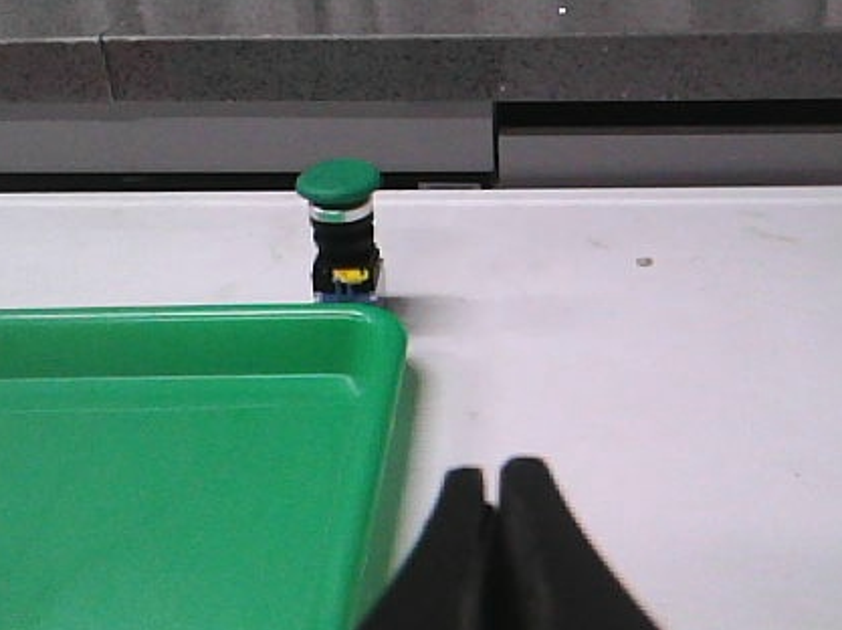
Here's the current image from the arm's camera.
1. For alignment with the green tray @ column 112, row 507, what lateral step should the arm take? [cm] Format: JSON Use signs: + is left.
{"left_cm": 14.5}
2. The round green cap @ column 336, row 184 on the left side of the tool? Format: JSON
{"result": true}
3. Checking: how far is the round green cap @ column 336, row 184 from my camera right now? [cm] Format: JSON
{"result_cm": 43.7}
